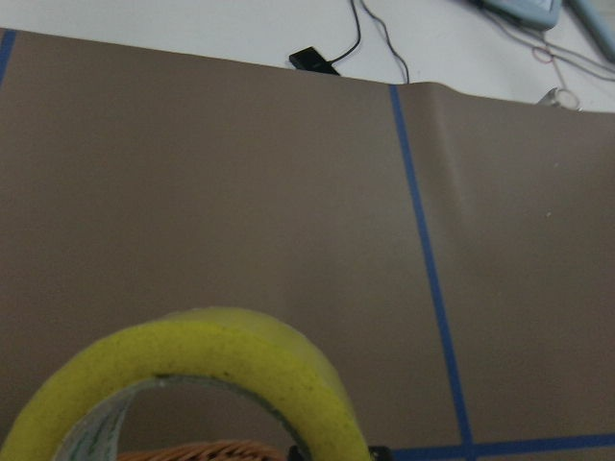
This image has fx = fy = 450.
<question>Report the depth value at pixel [482, 222].</question>
<answer>I'd estimate 0.392 metres.</answer>
<question>Using depth, how far is pixel [72, 263] from pixel [316, 295]?</question>
<answer>Around 0.187 metres, point to point.</answer>
<question>At what distance from the camera does pixel [72, 263] appear?</question>
<answer>Roughly 0.336 metres from the viewpoint.</answer>
